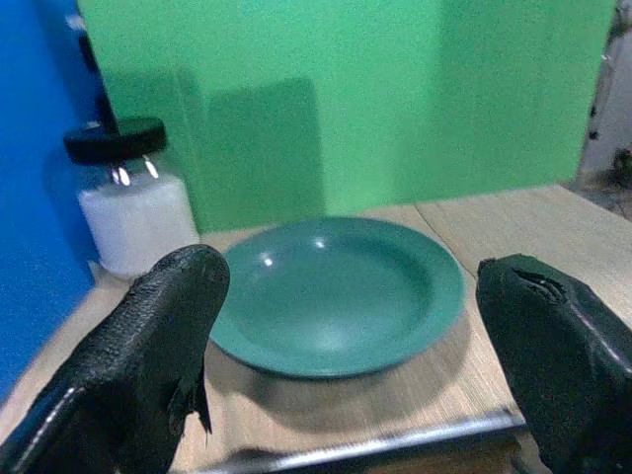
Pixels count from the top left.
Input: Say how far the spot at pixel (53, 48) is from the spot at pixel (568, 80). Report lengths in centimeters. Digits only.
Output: 57.8
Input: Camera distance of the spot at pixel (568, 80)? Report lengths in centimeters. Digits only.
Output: 48.4
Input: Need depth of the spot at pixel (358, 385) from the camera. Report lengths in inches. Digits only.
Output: 10.7
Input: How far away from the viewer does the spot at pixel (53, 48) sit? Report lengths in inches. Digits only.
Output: 16.3
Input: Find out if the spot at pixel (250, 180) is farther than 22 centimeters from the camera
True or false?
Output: True
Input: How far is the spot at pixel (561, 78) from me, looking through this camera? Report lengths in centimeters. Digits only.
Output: 48.1
